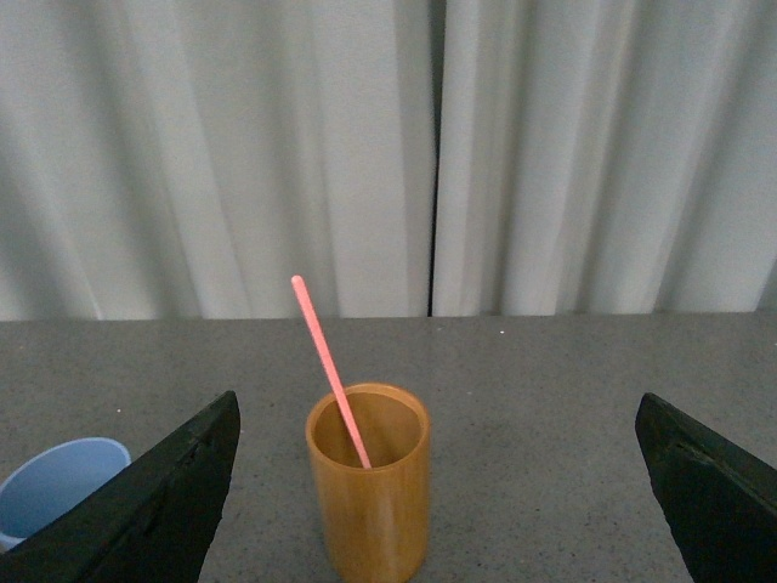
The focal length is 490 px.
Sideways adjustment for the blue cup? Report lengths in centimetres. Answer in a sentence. The left/right gap between the gripper fingers and the blue cup measures 23.5 cm left.
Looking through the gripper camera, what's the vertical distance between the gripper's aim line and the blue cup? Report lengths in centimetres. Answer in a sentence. In gripper coordinates, the vertical delta from the gripper's pointing axis to the blue cup is 20.3 cm down.
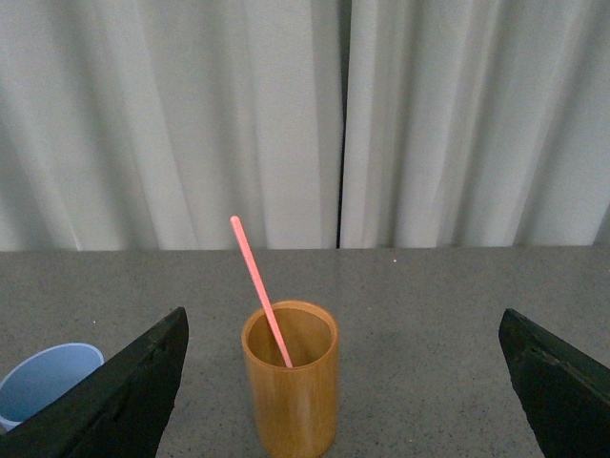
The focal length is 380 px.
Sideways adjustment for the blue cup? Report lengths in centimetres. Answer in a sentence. The left/right gap between the gripper fingers and the blue cup measures 23.5 cm left.
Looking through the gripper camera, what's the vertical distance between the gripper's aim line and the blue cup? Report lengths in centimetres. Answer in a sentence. In gripper coordinates, the vertical delta from the gripper's pointing axis to the blue cup is 20.3 cm down.
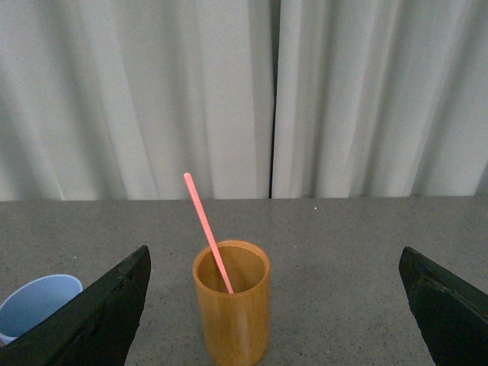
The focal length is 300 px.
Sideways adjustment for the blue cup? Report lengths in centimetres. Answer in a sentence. The left/right gap between the gripper fingers and the blue cup measures 23.1 cm left.
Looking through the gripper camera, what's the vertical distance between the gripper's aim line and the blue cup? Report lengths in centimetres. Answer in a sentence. In gripper coordinates, the vertical delta from the gripper's pointing axis to the blue cup is 20.3 cm down.
